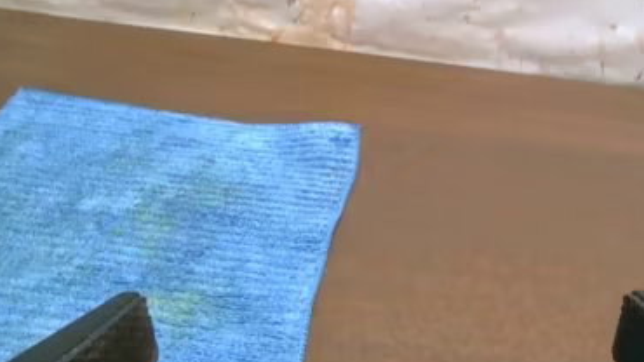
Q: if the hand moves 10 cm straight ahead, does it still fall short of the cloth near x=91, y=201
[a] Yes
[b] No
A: a
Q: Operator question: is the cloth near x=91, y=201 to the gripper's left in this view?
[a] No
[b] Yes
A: b
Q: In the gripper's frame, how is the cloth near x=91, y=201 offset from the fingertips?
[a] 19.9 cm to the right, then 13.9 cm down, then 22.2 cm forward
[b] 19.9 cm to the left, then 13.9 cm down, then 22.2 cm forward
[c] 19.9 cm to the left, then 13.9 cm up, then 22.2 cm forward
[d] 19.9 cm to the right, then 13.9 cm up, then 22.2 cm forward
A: b
